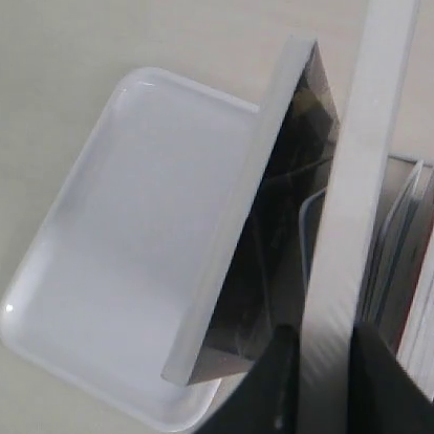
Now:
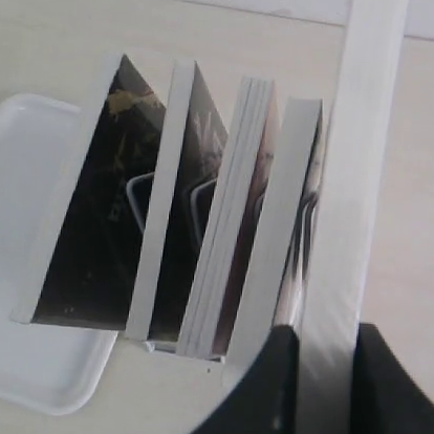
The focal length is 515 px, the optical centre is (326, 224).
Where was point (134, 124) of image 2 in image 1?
[309, 129]
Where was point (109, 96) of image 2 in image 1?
[294, 96]
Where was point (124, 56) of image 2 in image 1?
[315, 43]
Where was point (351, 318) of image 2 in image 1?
moved
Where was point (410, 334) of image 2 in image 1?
out of view
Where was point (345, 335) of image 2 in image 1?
moved
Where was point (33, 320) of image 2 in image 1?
[188, 382]
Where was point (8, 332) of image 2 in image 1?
[118, 332]
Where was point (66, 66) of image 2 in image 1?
[196, 41]
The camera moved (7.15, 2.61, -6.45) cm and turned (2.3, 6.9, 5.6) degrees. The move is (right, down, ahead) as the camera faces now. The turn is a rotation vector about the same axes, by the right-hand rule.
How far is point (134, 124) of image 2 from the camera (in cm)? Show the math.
Same point in image 1: (309, 129)
Lens distortion: small
Corrected for the turn = (309, 129) rotated by (-2.3, -6.9, -5.6) degrees = (238, 154)
Parallax in x = 238 − 134 = 104 px
Pixels from centre = 238 − 326 = -88 px
Depth = (focal length × move right − pixels from centre × move ahead) ÷ parallax = (515 × 7.15 − (-88) × (-6.45)) ÷ 104 = (3682.25 − 567.6) ÷ 104 = 3114.65 ÷ 104 = 29.9 cm
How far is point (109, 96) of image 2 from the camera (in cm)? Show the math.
Same point in image 1: (294, 96)
Lens distortion: small
Corrected for the turn = (294, 96) rotated by (-2.3, -6.9, -5.6) degrees = (220, 123)
Parallax in x = 220 − 109 = 111 px
Pixels from centre = 220 − 326 = -106 px
Depth = (focal length × move right − pixels from centre × move ahead) ÷ parallax = (515 × 7.15 − (-106) × (-6.45)) ÷ 111 = (3682.25 − 683.7) ÷ 111 = 2998.55 ÷ 111 = 27.0 cm
